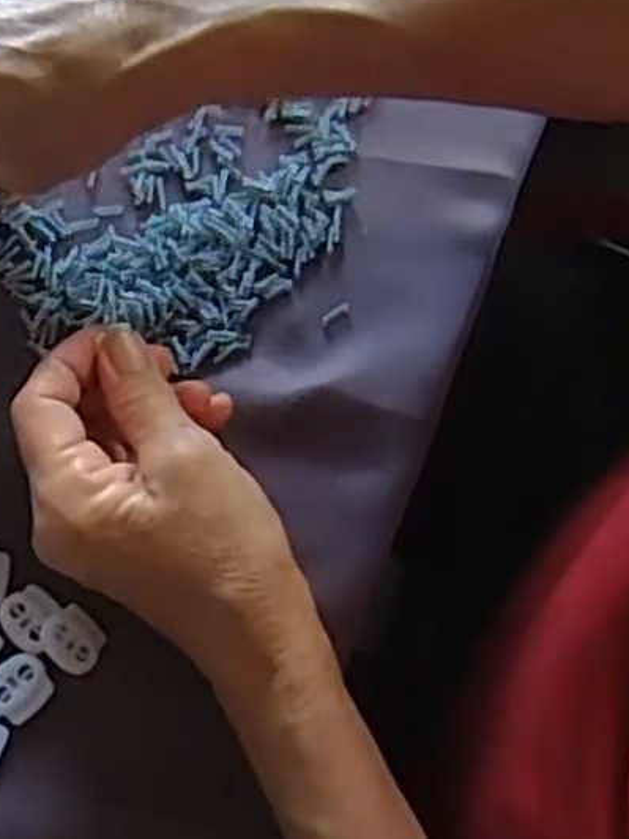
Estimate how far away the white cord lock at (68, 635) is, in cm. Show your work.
Opposite edges: (48, 616), (96, 664)
True size ~ 2.3 cm
Size in the image = sqrt((96 - 48)**2 + (664 - 616)**2) = 68 px
Focal length ~ 1080 px
Depth = focal length * true size / size in the image = 1080 * 2.3 / 68 = 36.5 cm
